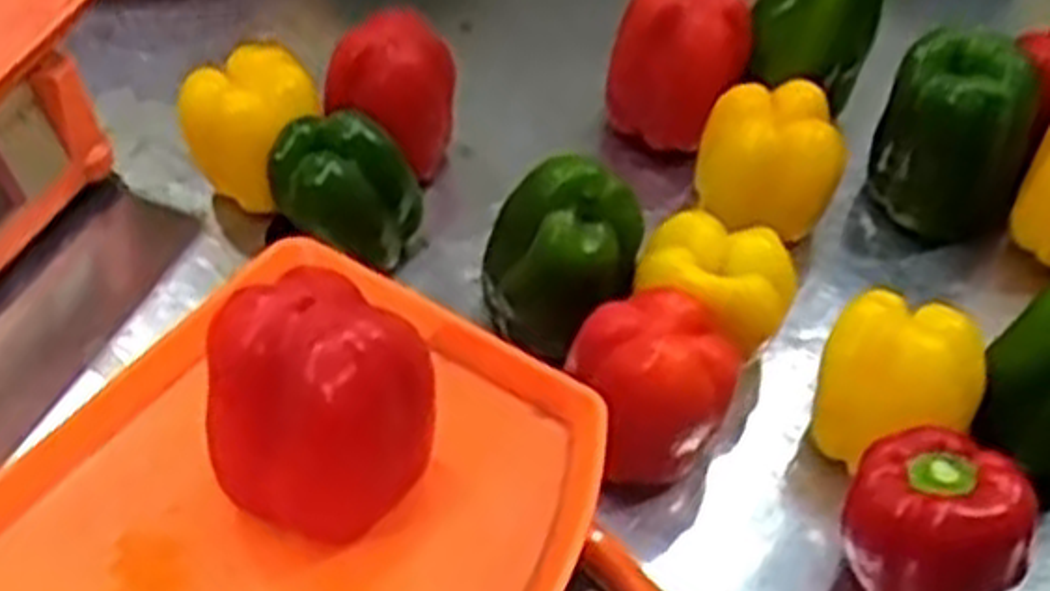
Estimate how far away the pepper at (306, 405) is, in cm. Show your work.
Opposite edges: (323, 267), (325, 544)
True span ≈ 10.9 cm
Span in the image = √((325 − 323)² + (544 − 267)²) = 277 px
Focal length ≈ 1310 px
Distance = focal length × true span ÷ span in the image = 1310 × 10.9 ÷ 277 = 51.5 cm
